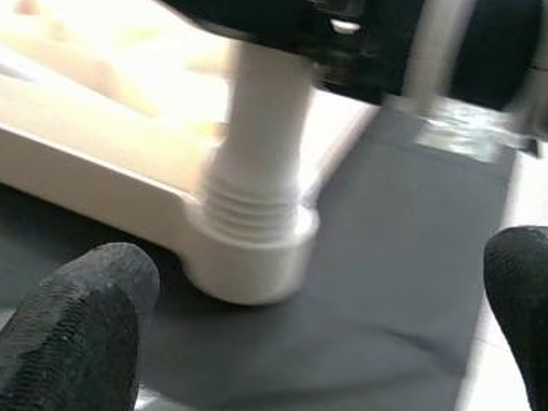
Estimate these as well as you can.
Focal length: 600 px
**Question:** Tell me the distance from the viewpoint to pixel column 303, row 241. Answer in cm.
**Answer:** 29.1 centimetres

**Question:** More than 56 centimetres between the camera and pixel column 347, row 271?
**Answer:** No

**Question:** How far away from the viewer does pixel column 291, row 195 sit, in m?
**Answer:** 0.272 metres

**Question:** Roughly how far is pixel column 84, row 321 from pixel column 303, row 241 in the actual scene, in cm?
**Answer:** 21.9 centimetres

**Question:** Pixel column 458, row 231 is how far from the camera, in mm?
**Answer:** 394 millimetres

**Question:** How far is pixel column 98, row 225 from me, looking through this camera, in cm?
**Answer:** 33.1 centimetres

